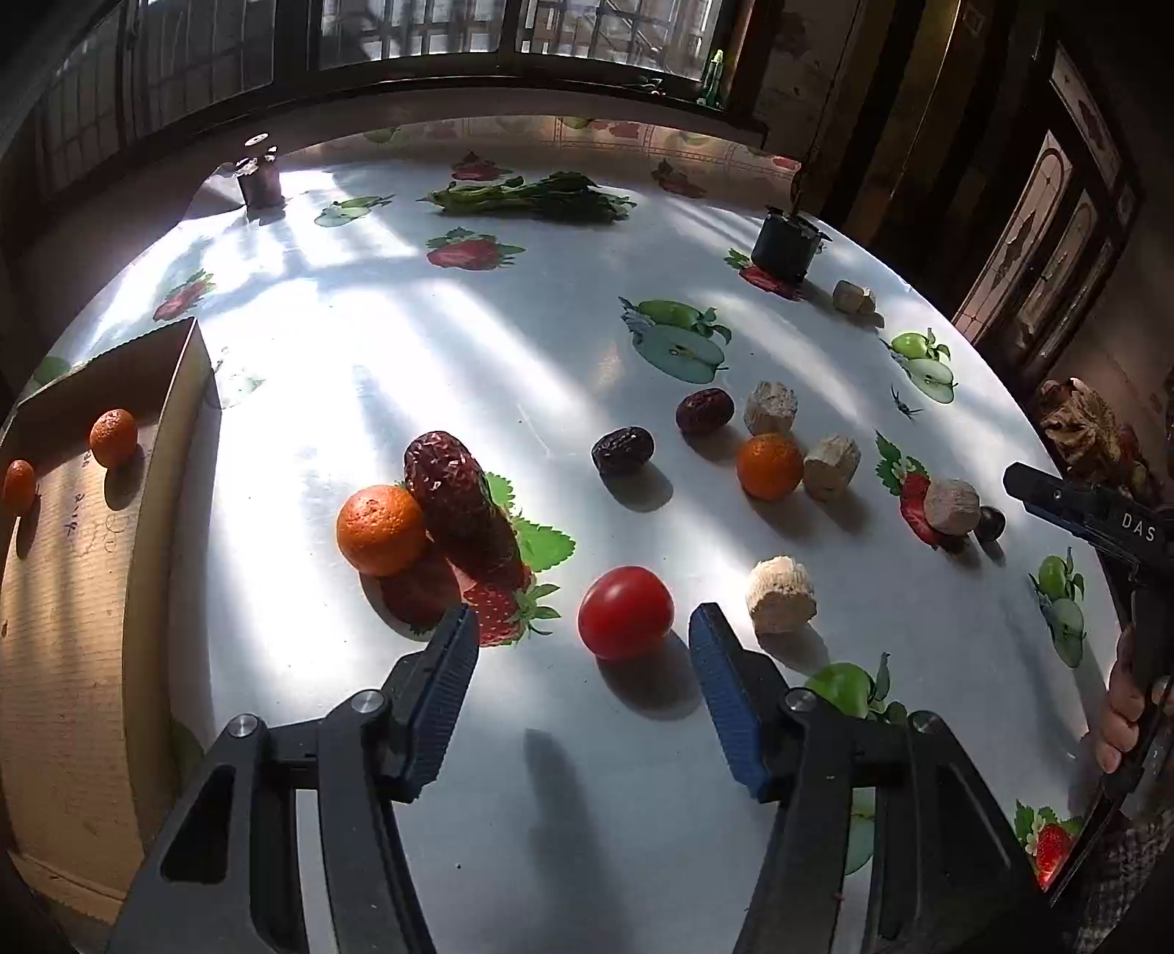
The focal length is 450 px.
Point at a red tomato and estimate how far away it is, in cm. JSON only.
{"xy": [626, 611], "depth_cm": 13.4}
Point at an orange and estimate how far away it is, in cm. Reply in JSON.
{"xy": [380, 529], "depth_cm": 13.8}
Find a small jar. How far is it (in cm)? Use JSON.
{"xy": [259, 180], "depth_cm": 34.7}
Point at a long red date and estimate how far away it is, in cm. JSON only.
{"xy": [459, 507], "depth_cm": 15.3}
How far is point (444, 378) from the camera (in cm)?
21.5
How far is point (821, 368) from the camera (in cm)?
28.2
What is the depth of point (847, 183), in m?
0.96
